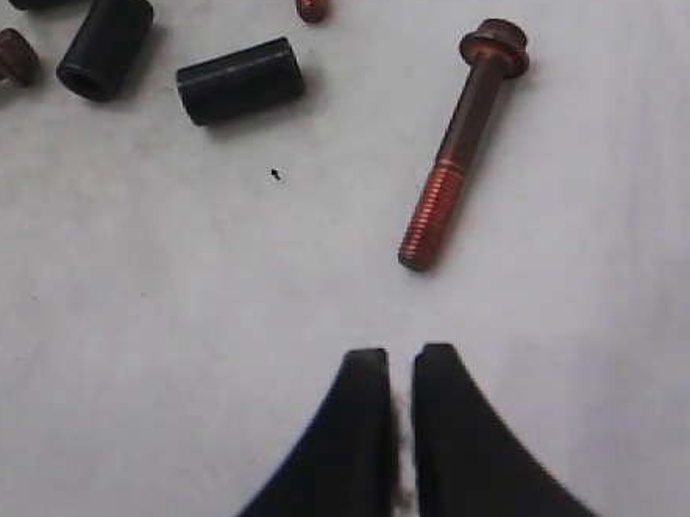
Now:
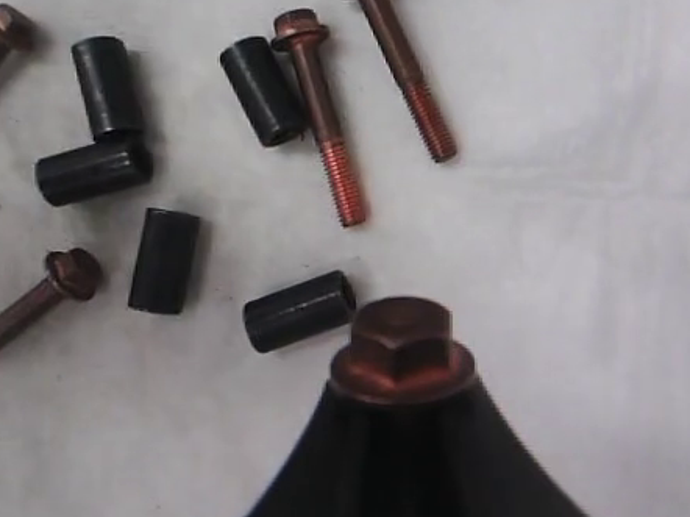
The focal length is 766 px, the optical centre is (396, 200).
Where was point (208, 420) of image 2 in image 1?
[117, 207]
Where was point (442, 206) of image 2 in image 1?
[408, 4]
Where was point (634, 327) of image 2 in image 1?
[613, 100]
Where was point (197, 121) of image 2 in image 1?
out of view
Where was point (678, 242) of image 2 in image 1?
[659, 23]
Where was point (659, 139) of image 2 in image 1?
out of view
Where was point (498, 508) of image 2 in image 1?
on the gripper
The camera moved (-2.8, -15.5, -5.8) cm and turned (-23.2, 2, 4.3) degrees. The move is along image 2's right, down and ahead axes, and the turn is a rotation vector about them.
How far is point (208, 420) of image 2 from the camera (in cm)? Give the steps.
Same point in image 1: (117, 207)
Lens distortion: small
With the camera's turn undone = (117, 207) rotated by (23.2, -2, -4.3) degrees = (52, -97)
Parallax in y = -97 - 420 = -517 px
Pixels from centre = -97 - 200 = -297 px
Depth = (focal length * move down - pixels from centre * move ahead) / parallax = (766 * (-15.5) - (-297) * (-5.8)) / (-517) = (-11873 - 1722.6) / (-517) = -13595.6 / (-517) = 26.3 cm
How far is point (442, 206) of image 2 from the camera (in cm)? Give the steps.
Same point in image 1: (408, 4)
Lens distortion: small
With the camera's turn undone = (408, 4) rotated by (23.2, -2, -4.3) degrees = (349, -388)
Parallax in y = -388 - 206 = -594 px
Pixels from centre = -388 - 200 = -588 px
Depth = (focal length * move down - pixels from centre * move ahead) / parallax = (766 * (-15.5) - (-588) * (-5.8)) / (-594) = (-11873 - 3410.4) / (-594) = -15283.4 / (-594) = 25.7 cm
